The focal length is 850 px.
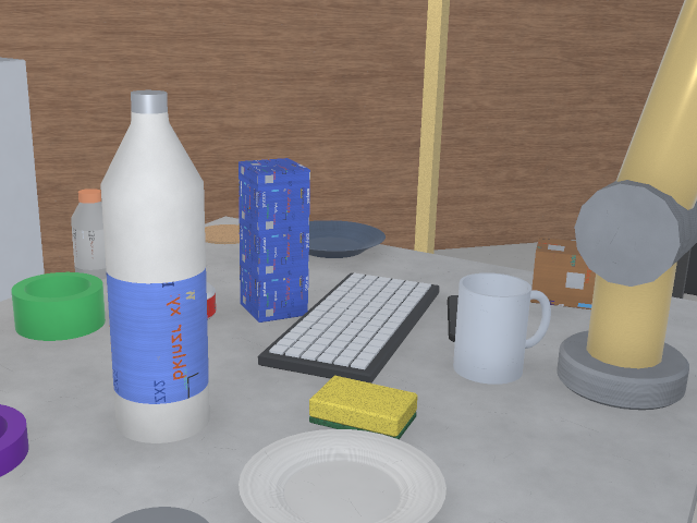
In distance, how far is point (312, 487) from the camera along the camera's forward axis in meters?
0.712

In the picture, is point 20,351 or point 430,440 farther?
point 20,351

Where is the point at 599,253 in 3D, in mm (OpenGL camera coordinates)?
(249, 8, -847)

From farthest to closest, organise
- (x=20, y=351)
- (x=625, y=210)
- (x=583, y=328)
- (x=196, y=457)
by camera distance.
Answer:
(x=583, y=328) > (x=20, y=351) > (x=625, y=210) > (x=196, y=457)

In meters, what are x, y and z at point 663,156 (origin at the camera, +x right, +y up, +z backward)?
(0.297, 0.099, -0.805)

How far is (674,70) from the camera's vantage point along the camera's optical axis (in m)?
0.784

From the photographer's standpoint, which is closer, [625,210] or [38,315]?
[625,210]

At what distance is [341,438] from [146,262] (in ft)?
0.770

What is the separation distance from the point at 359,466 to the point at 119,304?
253 mm

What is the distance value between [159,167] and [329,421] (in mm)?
288

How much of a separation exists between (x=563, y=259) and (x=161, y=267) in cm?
59.0

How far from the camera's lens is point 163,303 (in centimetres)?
73.9

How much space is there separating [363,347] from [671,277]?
333 mm

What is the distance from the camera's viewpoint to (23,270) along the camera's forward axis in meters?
2.793

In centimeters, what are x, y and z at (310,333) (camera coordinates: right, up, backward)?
(-4.3, -8.4, -98.5)

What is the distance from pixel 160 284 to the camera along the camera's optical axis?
73.3cm

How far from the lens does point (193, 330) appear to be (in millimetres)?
765

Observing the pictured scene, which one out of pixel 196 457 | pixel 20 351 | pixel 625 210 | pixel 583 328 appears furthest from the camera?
pixel 583 328

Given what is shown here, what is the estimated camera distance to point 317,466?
2.436 feet

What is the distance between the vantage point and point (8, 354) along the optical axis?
949 millimetres

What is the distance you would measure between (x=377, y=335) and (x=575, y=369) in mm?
227

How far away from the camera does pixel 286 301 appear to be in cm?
106.3
